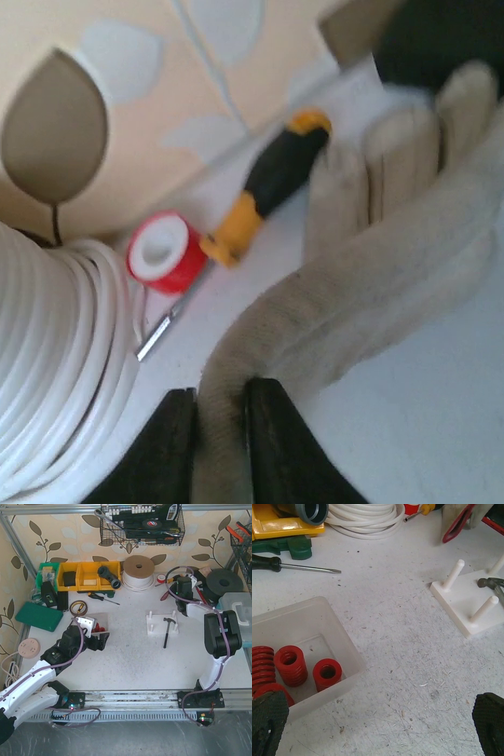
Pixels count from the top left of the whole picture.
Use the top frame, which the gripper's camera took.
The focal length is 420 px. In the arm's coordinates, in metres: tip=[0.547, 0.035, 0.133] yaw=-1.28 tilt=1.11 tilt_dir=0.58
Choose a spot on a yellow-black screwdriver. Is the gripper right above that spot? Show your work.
Yellow-black screwdriver: at (269, 189)
Spot straight below the gripper: (215, 401)
Error right in the picture ≈ -0.015 m, ignoring height (the point only appears right of the landing spot because of the viewpoint)
Error up in the picture ≈ 0.138 m
Picture right, in the arm's axes = (cos(yaw), sin(yaw)) = (cos(-1.28), sin(-1.28)) = (0.287, -0.958)
Picture up, in the arm's axes = (-sin(yaw), cos(yaw)) = (0.958, 0.287)
Move = error right · picture right + error up · picture up = -0.015 · (0.287, -0.958) + 0.138 · (0.958, 0.287) = (0.128, 0.054) m
New position = tip + move = (0.547, 0.035) + (0.128, 0.054) = (0.675, 0.089) m
Distance to move = √(0.128² + 0.054²) = 0.139 m
Lined up (within 0.02 m)? 0.139 ≥ 0.02, so no
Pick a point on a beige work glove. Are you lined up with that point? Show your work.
Beige work glove: at (388, 270)
Spot straight below the gripper: (215, 401)
Error right in the picture ≈ 0.040 m
Error up in the picture ≈ 0.041 m
Picture right, in the arm's axes = (cos(yaw), sin(yaw)) = (cos(-1.28), sin(-1.28)) = (0.287, -0.958)
Picture up, in the arm's axes = (-sin(yaw), cos(yaw)) = (0.958, 0.287)
Move = error right · picture right + error up · picture up = 0.040 · (0.287, -0.958) + 0.041 · (0.958, 0.287) = (0.051, -0.027) m
New position = tip + move = (0.547, 0.035) + (0.051, -0.027) = (0.598, 0.008) m
Distance to move = √(0.051² + (-0.027)²) = 0.058 m
Lined up (within 0.02 m)? 0.058 ≥ 0.02, so no
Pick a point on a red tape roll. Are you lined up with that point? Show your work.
Red tape roll: at (163, 252)
Spot straight below the gripper: (215, 401)
Error right in the picture ≈ -0.090 m
Error up in the picture ≈ 0.121 m
Picture right, in the arm's axes = (cos(yaw), sin(yaw)) = (cos(-1.28), sin(-1.28)) = (0.287, -0.958)
Picture up, in the arm's axes = (-sin(yaw), cos(yaw)) = (0.958, 0.287)
Move = error right · picture right + error up · picture up = -0.090 · (0.287, -0.958) + 0.121 · (0.958, 0.287) = (0.090, 0.121) m
New position = tip + move = (0.547, 0.035) + (0.090, 0.121) = (0.637, 0.156) m
Distance to move = √(0.090² + 0.121²) = 0.151 m
Lined up (within 0.02 m)? 0.151 ≥ 0.02, so no
